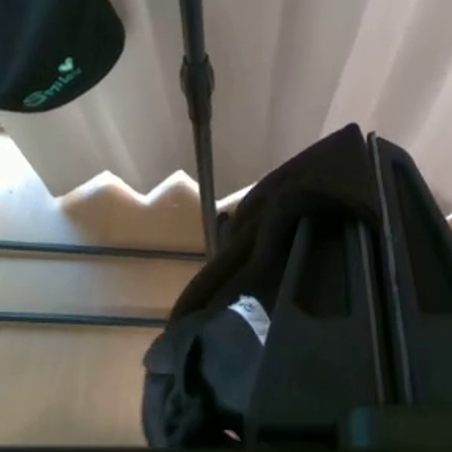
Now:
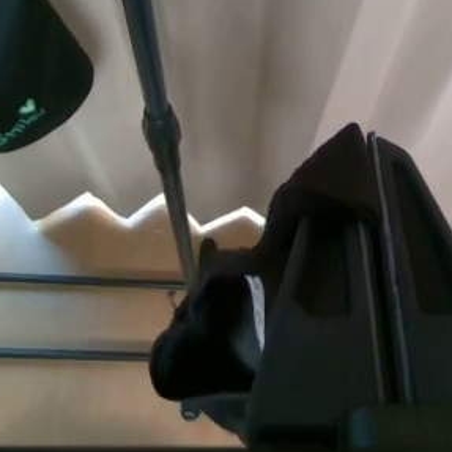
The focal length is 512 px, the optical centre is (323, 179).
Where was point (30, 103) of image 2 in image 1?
[69, 61]
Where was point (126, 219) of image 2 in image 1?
[144, 196]
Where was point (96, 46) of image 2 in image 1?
[125, 11]
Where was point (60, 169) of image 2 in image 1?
[83, 141]
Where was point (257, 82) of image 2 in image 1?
[275, 53]
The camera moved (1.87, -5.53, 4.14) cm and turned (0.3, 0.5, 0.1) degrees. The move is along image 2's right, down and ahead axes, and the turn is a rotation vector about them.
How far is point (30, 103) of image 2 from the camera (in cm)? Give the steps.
In image 1: (69, 61)
Lens distortion: small
Corrected for the turn = (69, 61) rotated by (-0.3, -0.5, -0.1) degrees = (64, 64)
Parallax in y = 64 - 103 = -39 px
Pixels from centre = 64 - 179 = -115 px
Depth = (focal length * move down - pixels from centre * move ahead) / parallax = (512 * (-5.53) - (-115) * 4.14) / (-39) = (-2831.36 - (-476.1)) / (-39) = -2355.26 / (-39) = 60.4 cm
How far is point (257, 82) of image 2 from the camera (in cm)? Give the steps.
In image 1: (275, 53)
Lens distortion: small
Corrected for the turn = (275, 53) rotated by (-0.3, -0.5, -0.1) degrees = (270, 56)
Parallax in y = 56 - 82 = -26 px
Pixels from centre = 56 - 179 = -123 px
Depth = (focal length * move down - pixels from centre * move ahead) / parallax = (512 * (-5.53) - (-123) * 4.14) / (-26) = (-2831.36 - (-509.22)) / (-26) = -2322.14 / (-26) = 89.3 cm
